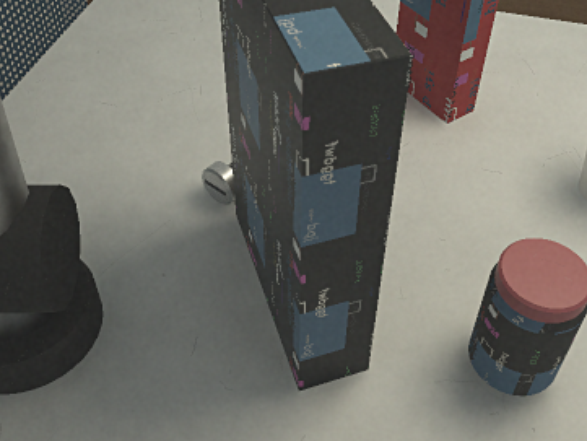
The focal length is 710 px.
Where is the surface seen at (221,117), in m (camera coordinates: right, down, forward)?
(-0.073, -0.106, 0.729)

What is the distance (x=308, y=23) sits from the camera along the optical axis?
0.34 meters

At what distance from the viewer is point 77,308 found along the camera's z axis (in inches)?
20.87

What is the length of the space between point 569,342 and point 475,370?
0.08 m

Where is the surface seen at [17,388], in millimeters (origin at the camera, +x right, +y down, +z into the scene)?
(-191, 115, 515)

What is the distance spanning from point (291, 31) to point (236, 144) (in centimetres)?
21.3

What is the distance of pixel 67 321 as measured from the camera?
20.58 inches

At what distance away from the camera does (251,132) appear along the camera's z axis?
18.60 inches

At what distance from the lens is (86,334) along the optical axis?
1.742 ft

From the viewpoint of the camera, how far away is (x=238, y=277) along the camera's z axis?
592mm

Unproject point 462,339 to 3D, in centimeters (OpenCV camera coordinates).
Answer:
(13.1, 9.1, 55.1)

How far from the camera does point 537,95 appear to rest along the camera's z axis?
75.7 centimetres

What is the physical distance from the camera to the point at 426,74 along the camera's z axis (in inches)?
28.15

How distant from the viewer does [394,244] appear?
0.61 m
